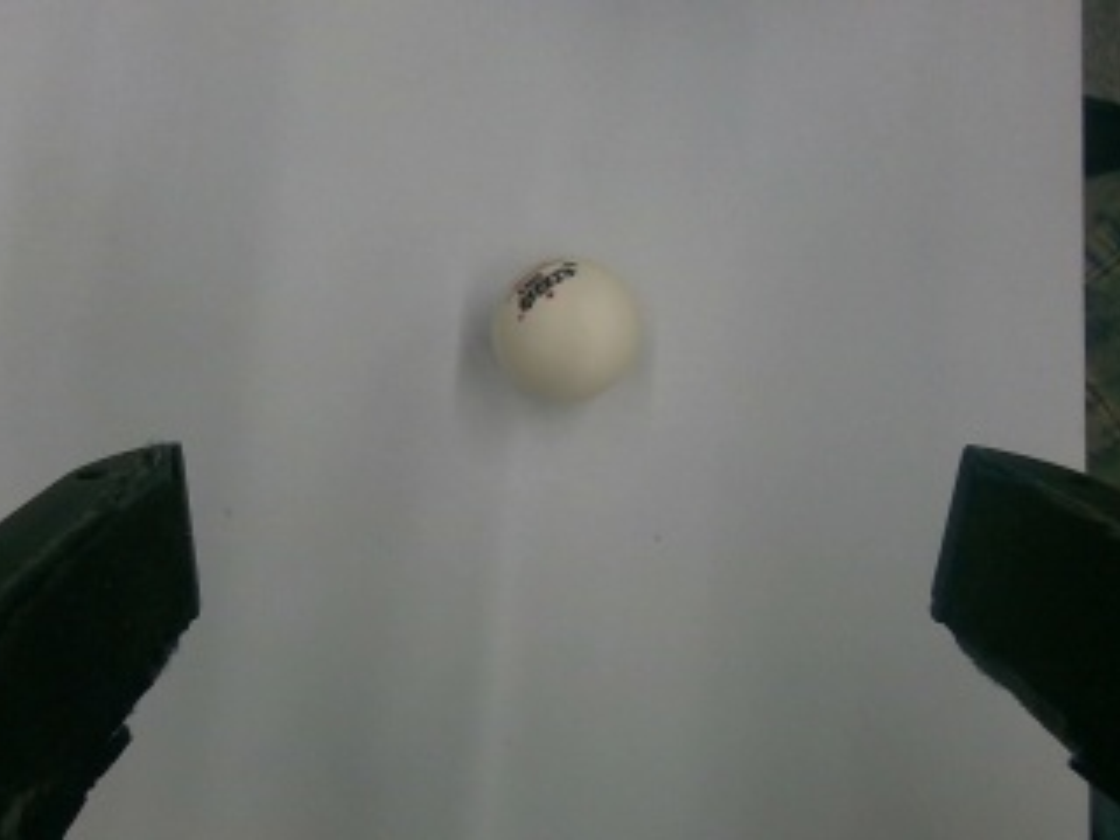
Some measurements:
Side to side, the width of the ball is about 0.037 m.
